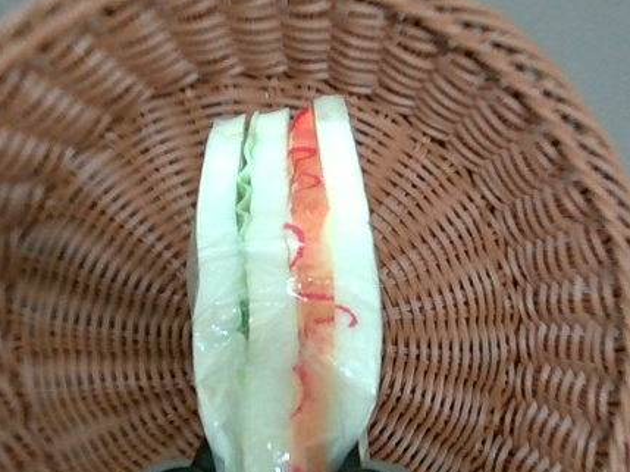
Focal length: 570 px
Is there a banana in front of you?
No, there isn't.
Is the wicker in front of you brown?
Yes, it's brown.
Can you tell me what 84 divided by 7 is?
84 divided by 7 is 12.
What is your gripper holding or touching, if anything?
A wrapped sandwich
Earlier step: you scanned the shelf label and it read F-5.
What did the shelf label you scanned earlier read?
The shelf label read F-5.
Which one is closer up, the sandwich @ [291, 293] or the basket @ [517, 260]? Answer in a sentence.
The sandwich is the nearer one.
